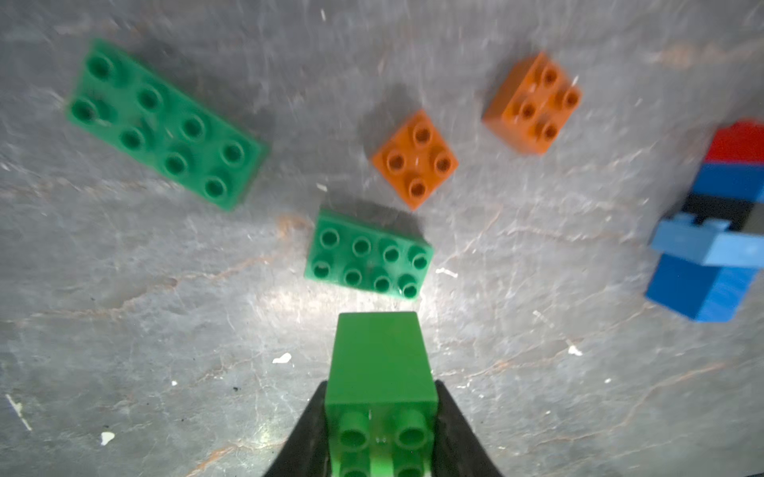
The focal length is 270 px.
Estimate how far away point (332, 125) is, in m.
0.134
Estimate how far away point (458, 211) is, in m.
0.160
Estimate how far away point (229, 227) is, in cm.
14.0
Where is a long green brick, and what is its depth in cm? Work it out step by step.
Pixel: (125, 105)
Opposite edges: (142, 163), (183, 93)
Size in the image = √((183 − 142)² + (163 − 93)²) = 81 px
True size ≈ 3.2 cm
Depth = focal length × true size ÷ size in the image = 270 × 3.2 ÷ 81 = 10.7 cm
